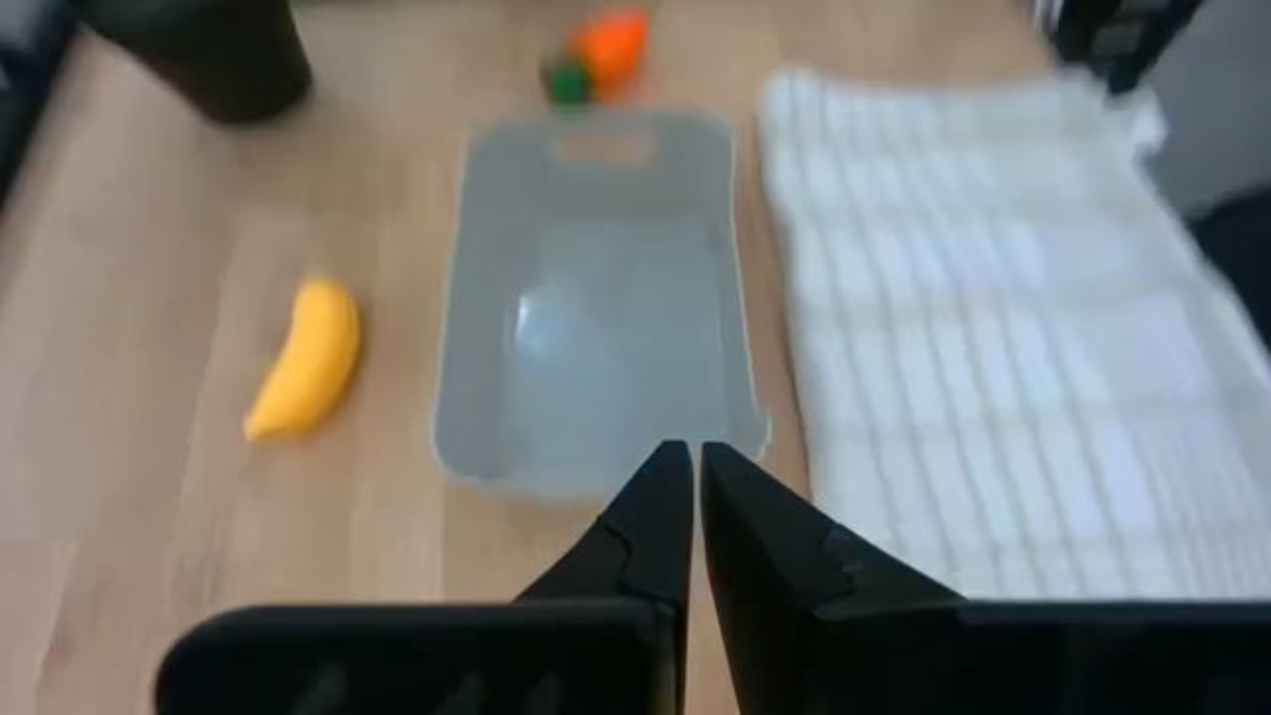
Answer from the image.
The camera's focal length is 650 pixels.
**Can I get the width of the banana?
a. 34 mm
b. 16 mm**
a

**If you measured the banana with a tape, what would you get along its longest side?
a. 128 mm
b. 83 mm**
b

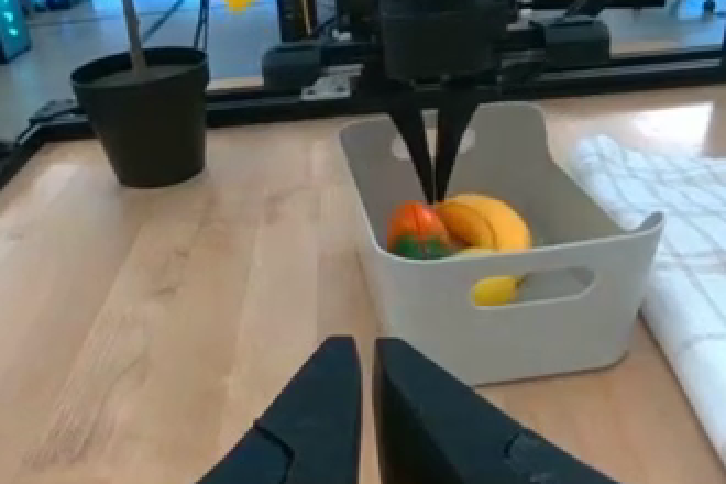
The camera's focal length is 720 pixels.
**Can I get the width of the black round pot?
a. 63 mm
b. 95 mm
c. 214 mm
d. 142 mm**
b

